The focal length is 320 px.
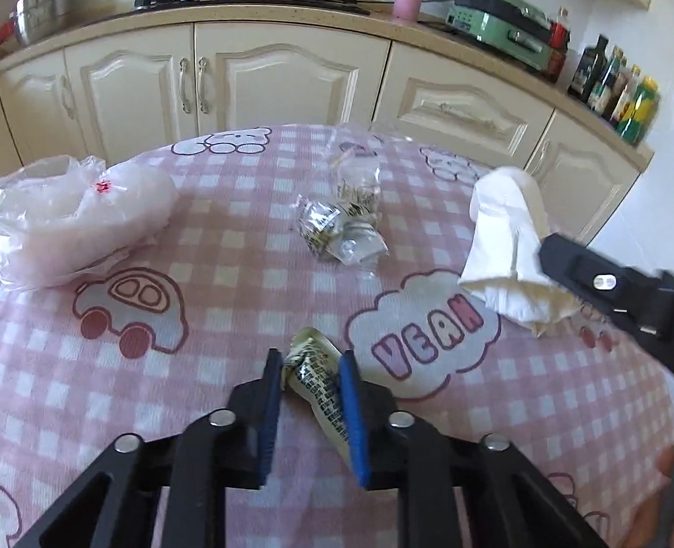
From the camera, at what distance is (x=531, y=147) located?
24.64 inches

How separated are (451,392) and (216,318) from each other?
11.3 cm

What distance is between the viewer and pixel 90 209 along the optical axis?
0.373 feet

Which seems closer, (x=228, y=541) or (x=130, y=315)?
(x=228, y=541)

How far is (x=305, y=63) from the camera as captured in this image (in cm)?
54.3

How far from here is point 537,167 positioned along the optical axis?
2.180 feet

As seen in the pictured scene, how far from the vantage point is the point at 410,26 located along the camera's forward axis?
1.598ft

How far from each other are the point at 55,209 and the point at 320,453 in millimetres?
160

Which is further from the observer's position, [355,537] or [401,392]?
[401,392]

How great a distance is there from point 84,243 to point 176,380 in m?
0.080

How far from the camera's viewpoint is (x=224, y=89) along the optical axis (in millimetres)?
588

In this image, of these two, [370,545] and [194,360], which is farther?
[194,360]

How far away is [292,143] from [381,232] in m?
0.107

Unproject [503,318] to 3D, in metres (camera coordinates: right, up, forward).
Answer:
(0.098, -0.025, 0.166)

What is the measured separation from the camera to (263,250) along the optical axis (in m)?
0.163

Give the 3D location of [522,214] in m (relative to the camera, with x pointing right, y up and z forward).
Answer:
(0.101, 0.032, 0.149)

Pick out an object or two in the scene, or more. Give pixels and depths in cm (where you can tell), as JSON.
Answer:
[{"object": "green appliance", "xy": [498, 18]}, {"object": "bunched clear plastic bag", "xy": [73, 219]}, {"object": "small crumpled printed wrapper", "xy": [317, 383], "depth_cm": 11.2}, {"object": "pink utensil cup", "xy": [408, 1]}, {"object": "pink checked tabletop", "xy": [218, 306], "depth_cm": 13.9}]

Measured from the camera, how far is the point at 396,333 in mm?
147
